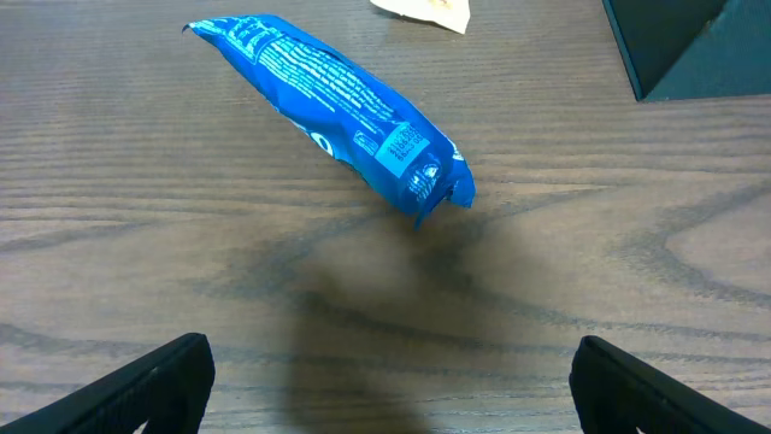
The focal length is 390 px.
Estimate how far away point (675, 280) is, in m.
0.196
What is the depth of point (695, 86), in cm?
22.3
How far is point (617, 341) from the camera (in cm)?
18.6
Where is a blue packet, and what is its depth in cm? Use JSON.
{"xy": [363, 122], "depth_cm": 18.9}
